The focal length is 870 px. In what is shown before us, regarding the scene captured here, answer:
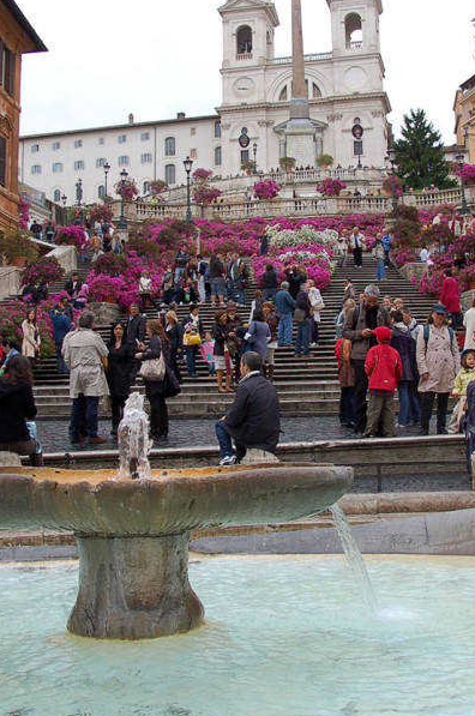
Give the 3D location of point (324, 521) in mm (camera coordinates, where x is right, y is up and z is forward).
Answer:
(663, -1235, 6678)

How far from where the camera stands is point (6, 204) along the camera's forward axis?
29648 millimetres

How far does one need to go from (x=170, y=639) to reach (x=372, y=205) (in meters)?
42.4

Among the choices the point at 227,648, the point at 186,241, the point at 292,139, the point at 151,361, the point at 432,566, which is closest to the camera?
the point at 227,648

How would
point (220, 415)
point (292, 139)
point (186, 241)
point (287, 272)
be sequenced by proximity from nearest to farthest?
point (220, 415), point (287, 272), point (186, 241), point (292, 139)

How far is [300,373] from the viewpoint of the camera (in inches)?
617

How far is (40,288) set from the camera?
20986 millimetres

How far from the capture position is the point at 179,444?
35.4 ft

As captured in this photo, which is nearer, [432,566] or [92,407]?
[432,566]

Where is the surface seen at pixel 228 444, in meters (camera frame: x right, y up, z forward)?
(-0.08, -0.76, 7.75)

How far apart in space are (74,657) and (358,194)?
44696 mm

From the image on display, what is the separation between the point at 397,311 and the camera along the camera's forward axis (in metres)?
12.4

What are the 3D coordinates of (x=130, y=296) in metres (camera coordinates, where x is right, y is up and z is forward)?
(-2.62, 1.50, 21.46)

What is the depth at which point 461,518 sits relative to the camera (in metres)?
5.96

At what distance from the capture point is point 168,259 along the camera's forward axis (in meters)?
29.3

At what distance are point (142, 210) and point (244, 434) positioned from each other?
40.2m

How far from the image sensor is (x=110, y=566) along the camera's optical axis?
4.23 metres

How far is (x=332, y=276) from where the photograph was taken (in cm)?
2823

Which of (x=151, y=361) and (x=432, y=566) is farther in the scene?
(x=151, y=361)

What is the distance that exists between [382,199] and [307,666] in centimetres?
4295

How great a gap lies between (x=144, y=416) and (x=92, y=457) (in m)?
3.71

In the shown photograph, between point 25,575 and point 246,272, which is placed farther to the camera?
point 246,272

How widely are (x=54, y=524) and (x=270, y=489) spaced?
101 cm
